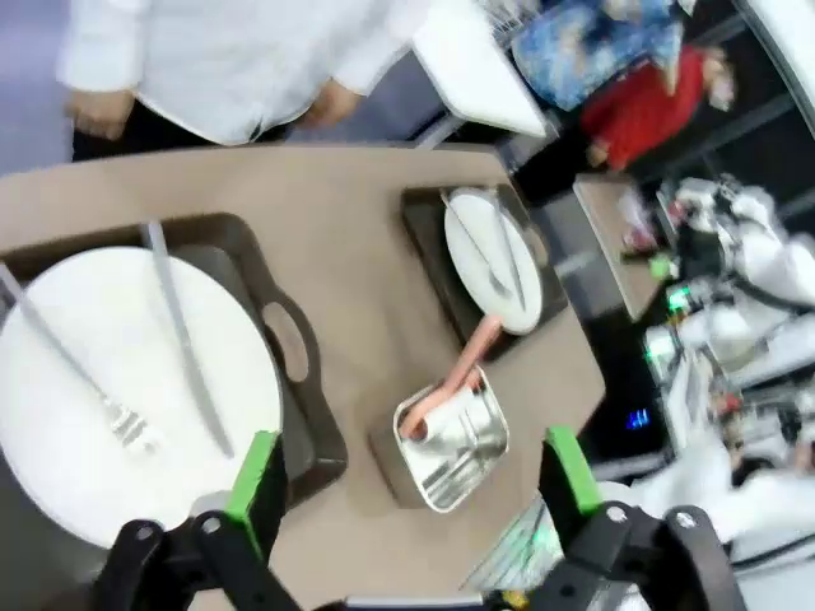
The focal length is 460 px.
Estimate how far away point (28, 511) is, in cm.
24.0
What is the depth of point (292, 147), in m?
0.567
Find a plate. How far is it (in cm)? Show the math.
Pixel: (474, 206)
Edges: (458, 190), (529, 331)
Size in pixels = sqrt((529 - 458)**2 + (331 - 190)**2) = 158 px
Actual size ~ 27.0 cm
Distance = focal length * actual size / size in pixels = 460 * 27.0 / 158 = 78.6 cm
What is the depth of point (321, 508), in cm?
42.6
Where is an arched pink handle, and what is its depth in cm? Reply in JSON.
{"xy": [462, 374], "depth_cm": 50.5}
